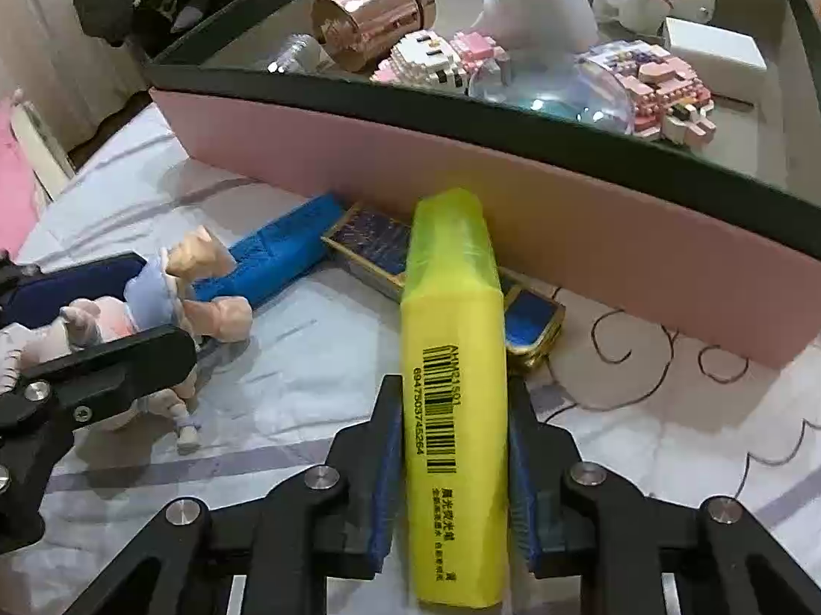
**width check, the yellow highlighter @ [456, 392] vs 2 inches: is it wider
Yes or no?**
no

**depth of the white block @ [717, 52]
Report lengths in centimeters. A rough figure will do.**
16 centimeters from the camera.

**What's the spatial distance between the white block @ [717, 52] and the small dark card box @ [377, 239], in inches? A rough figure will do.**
Looks like 7 inches.

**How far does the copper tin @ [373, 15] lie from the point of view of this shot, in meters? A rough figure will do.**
Close to 0.20 meters.

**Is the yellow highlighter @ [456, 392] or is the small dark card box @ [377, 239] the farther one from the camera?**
Looks like the small dark card box.

